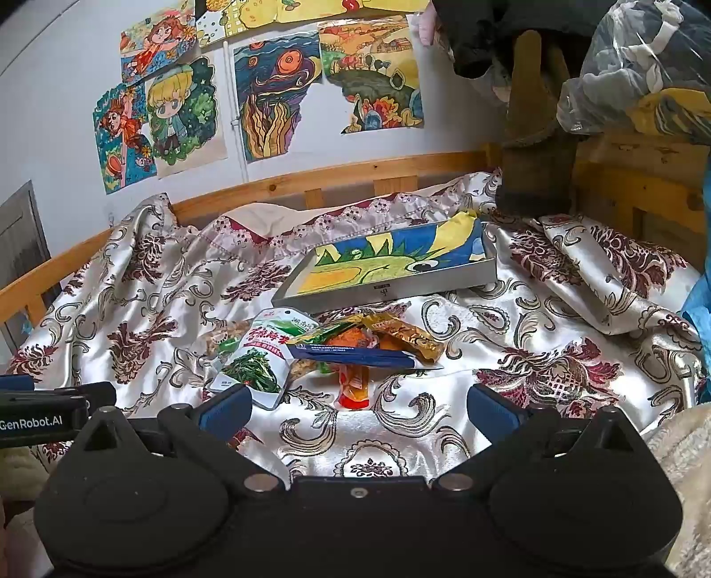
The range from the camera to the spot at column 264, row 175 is 90 centimeters.
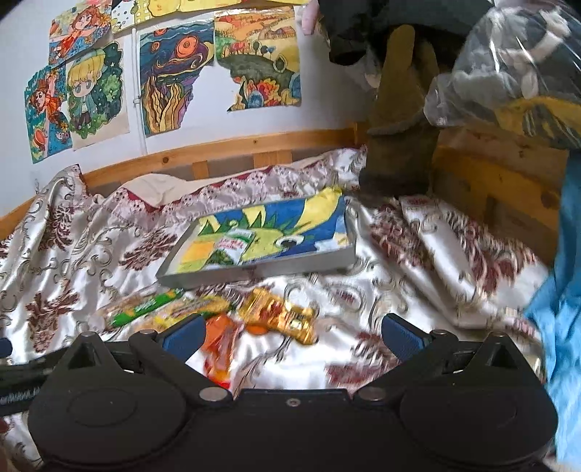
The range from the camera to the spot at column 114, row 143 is 74 centimeters.
